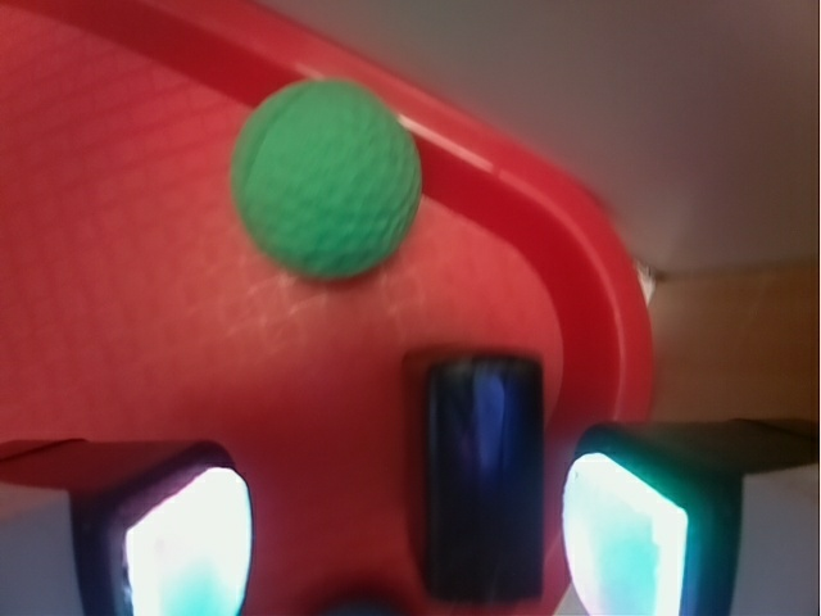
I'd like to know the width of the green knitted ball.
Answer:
The estimated width of the green knitted ball is 37 millimetres.
